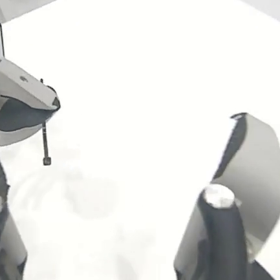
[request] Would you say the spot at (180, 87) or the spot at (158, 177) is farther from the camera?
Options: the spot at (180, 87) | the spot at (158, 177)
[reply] the spot at (180, 87)
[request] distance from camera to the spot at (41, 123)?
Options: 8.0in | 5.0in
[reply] 8.0in
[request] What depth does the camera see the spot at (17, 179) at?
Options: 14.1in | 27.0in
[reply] 14.1in
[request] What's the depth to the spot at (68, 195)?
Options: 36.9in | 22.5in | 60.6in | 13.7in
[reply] 13.7in
